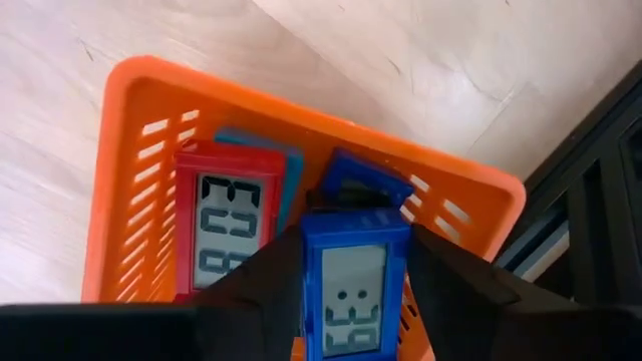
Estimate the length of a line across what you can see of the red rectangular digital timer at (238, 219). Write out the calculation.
Physical size ≈ 3.2 cm
Edges: (177, 219), (276, 219)
Apparent size = 276 − 177 = 99 px
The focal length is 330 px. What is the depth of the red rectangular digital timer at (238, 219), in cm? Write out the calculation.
Distance = focal length × physical size / apparent size = 330 × 3.2 / 99 = 10.7 cm
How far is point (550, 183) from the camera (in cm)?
15.0
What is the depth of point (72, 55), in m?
0.119
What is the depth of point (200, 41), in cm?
12.4
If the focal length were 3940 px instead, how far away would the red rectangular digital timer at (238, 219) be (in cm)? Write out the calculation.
Distance = focal length × physical size / apparent size = 3940 × 3.2 / 99 = 127.4 cm
